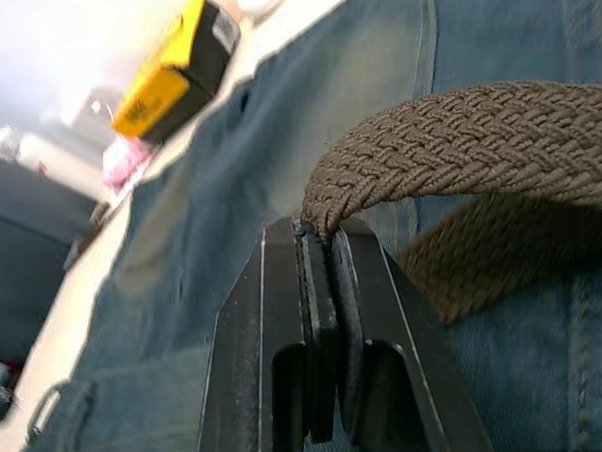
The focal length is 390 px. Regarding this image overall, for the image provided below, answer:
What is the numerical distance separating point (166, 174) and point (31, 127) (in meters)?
0.52

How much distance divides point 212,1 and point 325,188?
1.837 feet

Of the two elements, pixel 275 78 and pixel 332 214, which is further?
pixel 275 78

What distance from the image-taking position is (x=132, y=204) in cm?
53.2

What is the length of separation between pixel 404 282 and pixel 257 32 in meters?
0.53

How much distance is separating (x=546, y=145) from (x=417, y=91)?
0.12m

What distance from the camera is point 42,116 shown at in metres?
0.77

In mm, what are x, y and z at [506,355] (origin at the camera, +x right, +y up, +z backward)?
(53, -33, -102)

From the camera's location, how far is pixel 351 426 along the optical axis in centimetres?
6.5

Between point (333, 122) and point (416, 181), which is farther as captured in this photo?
point (333, 122)

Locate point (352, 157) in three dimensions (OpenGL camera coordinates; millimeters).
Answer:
(10, 14, -81)

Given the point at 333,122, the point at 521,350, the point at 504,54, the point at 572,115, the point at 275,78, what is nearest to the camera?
the point at 572,115

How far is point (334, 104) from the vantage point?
0.24 meters

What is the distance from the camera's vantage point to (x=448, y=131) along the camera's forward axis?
75 millimetres

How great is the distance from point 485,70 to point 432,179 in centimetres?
10.3

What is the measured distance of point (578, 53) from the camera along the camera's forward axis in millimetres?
122

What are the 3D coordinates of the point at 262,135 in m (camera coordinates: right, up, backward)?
(-0.028, 0.067, -0.295)

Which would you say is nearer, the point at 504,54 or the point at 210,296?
the point at 504,54

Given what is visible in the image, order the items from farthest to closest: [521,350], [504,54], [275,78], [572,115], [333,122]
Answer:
[275,78] > [333,122] > [504,54] > [521,350] > [572,115]

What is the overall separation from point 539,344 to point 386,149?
2.52 inches

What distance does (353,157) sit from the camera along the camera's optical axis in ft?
0.27

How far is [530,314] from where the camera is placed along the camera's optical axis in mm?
101

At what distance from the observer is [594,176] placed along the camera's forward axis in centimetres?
6.7
